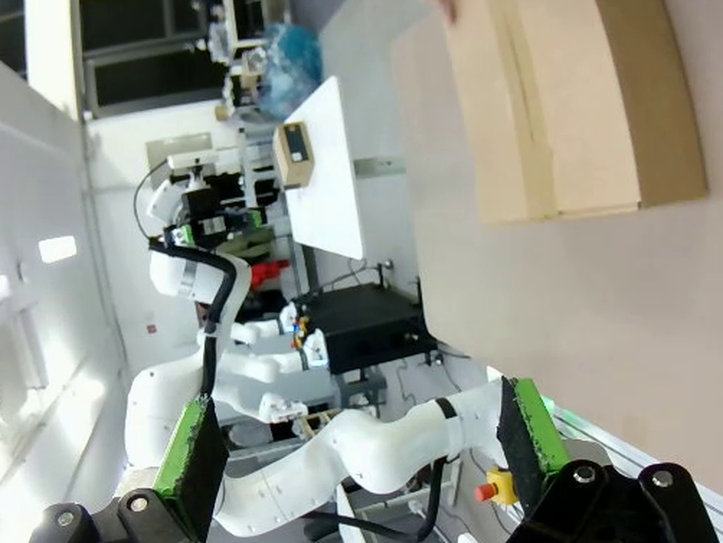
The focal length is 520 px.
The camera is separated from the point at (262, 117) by 4.87 m.
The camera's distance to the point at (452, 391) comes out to 2.93 m.
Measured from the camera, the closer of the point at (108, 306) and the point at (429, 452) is the point at (429, 452).
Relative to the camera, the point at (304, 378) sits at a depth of 2.81 m.
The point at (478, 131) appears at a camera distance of 0.57 m.
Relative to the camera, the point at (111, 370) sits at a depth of 4.66 m.
